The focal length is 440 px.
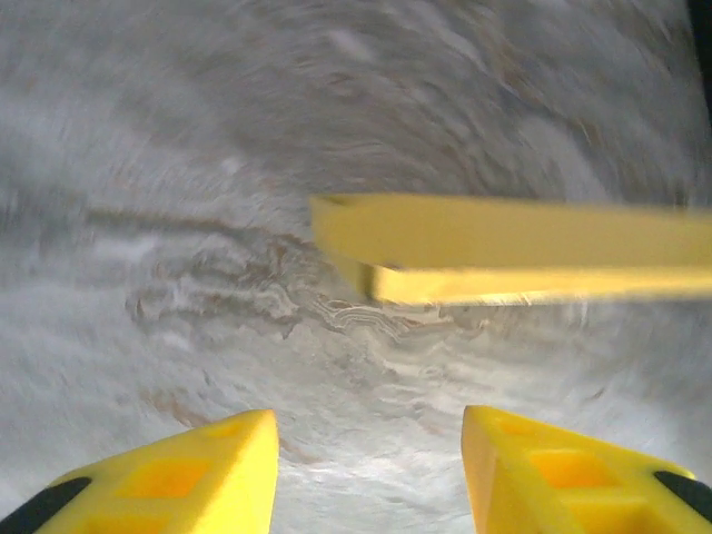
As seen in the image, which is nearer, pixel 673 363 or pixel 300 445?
pixel 300 445

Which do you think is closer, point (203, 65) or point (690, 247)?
point (690, 247)

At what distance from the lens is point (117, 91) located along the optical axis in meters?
0.26

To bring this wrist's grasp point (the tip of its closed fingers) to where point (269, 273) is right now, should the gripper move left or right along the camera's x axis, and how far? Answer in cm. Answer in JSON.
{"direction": "left", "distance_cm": 6.1}

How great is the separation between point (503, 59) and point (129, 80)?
0.25 m

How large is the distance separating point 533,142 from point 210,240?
0.794 feet

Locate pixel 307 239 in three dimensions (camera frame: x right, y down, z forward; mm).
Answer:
(-36, -19, 291)

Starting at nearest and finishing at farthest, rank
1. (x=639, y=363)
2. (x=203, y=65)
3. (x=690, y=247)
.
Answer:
(x=690, y=247), (x=203, y=65), (x=639, y=363)

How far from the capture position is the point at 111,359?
0.27 meters

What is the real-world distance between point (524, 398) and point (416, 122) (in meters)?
0.22

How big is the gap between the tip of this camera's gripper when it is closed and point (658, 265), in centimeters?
15.7

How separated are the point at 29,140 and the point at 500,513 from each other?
0.30m

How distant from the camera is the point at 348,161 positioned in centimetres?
29.5

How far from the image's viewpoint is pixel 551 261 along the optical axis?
6.60 inches

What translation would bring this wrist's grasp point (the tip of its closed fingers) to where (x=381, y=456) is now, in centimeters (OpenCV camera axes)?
(1.3, 9.9, 21.6)

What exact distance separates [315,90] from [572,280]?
0.20m

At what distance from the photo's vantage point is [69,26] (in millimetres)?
254

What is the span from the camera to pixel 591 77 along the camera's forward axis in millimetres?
334

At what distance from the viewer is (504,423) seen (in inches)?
3.19

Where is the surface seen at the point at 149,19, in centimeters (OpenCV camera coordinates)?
(-12.9, -15.2, 26.4)

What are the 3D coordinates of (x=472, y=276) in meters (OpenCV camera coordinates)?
(0.039, 0.003, 0.152)

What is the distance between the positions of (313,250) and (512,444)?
0.756 feet

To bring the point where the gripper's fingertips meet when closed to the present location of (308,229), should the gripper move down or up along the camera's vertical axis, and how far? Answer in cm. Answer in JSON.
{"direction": "up", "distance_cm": 6.0}

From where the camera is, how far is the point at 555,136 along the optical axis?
0.33 meters

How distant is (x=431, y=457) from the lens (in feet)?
1.04

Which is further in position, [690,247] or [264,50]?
[264,50]

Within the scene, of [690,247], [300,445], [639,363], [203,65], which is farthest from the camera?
[639,363]
